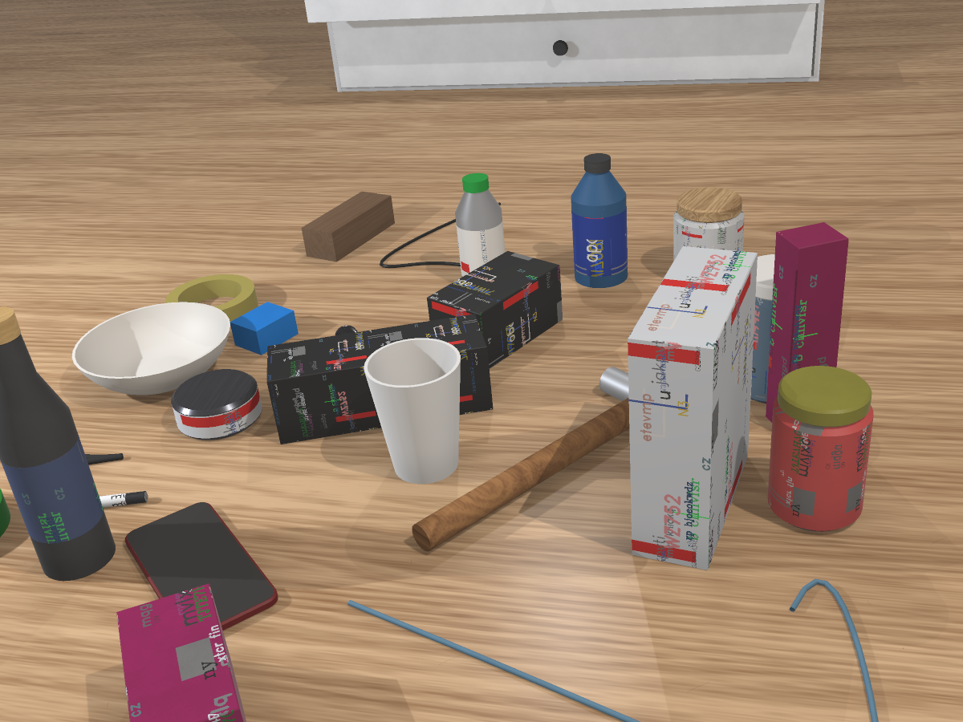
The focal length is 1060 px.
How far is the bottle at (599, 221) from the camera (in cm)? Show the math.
True size: about 15.5 cm
Endpoints: (596, 153), (602, 287)
Size in pixels = sqrt((602 - 596)^2 + (287 - 153)^2) = 134 px
Distance from the camera = focal length * true size / size in pixels = 1060 * 15.5 / 134 = 122.6 cm
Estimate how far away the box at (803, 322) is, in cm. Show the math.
True size: about 5.7 cm
Endpoints: (771, 320), (840, 325)
Size in pixels = sqrt((840 - 771)^2 + (325 - 320)^2) = 69 px
Distance from the camera = focal length * true size / size in pixels = 1060 * 5.7 / 69 = 87.6 cm
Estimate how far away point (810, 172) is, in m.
1.503
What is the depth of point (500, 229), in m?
1.237
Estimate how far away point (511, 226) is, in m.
1.427
